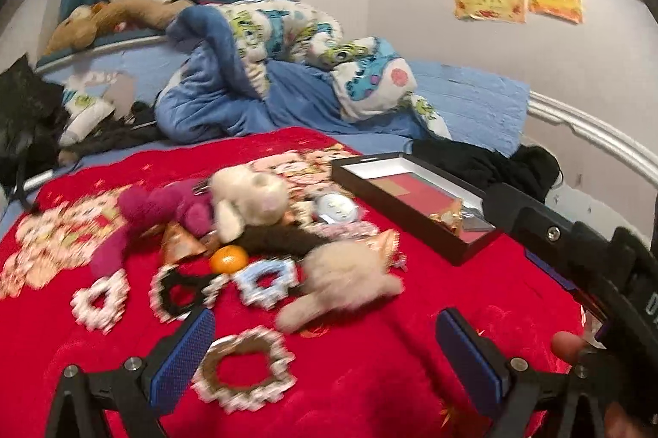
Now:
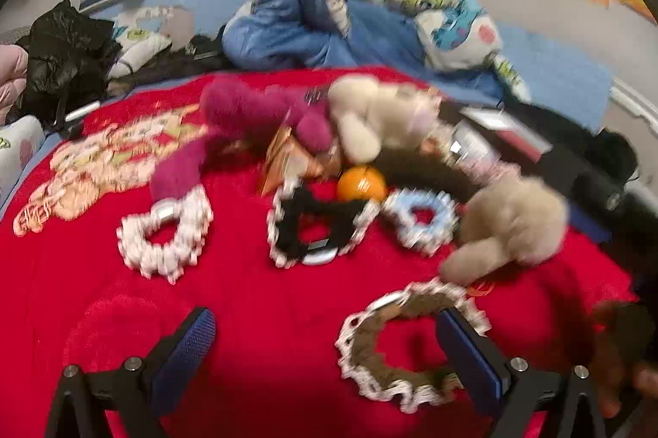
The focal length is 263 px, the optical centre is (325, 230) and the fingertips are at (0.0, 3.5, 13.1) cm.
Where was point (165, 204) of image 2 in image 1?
[100, 281]
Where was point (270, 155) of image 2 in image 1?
[163, 242]
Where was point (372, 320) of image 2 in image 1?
[212, 355]
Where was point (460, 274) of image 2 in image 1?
[285, 322]
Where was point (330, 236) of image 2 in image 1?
[195, 301]
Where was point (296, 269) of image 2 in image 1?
[173, 323]
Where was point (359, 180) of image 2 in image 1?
[223, 256]
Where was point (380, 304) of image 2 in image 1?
[214, 345]
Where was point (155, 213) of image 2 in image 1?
[93, 287]
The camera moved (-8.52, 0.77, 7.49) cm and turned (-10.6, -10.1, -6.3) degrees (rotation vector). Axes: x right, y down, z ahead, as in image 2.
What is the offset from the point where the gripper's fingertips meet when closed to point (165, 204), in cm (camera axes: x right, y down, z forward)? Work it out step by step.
Match in image 1: (100, 281)
Lens distortion: too large to triangulate
Estimated depth ≈ 16.0 cm
Right of the camera ≈ -11.2 cm
Down from the camera ≈ -1.9 cm
Offset = (right, down, depth) − fingertips = (-11.2, -1.9, 16.0) − (0.0, 3.5, 13.1) = (-11.2, -5.4, 2.9) cm
Is that point where the fingertips would close? no
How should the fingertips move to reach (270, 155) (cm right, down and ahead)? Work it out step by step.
Match in image 1: (163, 242)
Lens distortion: too large to triangulate
Estimated depth ≈ 19.9 cm
Right of the camera ≈ -4.4 cm
Down from the camera ≈ -6.0 cm
Offset = (right, down, depth) − fingertips = (-4.4, -6.0, 19.9) − (0.0, 3.5, 13.1) = (-4.4, -9.5, 6.8) cm
Is that point where the fingertips would close? no
